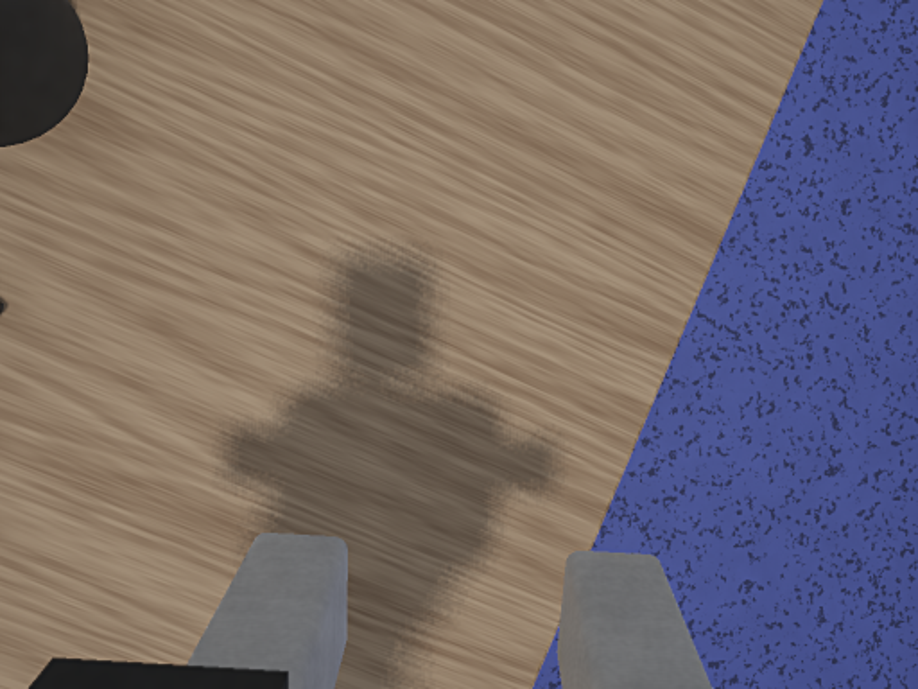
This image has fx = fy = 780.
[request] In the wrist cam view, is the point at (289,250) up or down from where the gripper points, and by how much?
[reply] Up by 0.5cm.
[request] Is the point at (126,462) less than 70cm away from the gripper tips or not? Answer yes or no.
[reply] Yes.
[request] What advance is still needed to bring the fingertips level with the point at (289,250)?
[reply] 26.4cm.
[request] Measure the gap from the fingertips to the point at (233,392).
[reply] 27.2cm.
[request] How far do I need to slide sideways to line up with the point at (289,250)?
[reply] Left by 8.5cm.
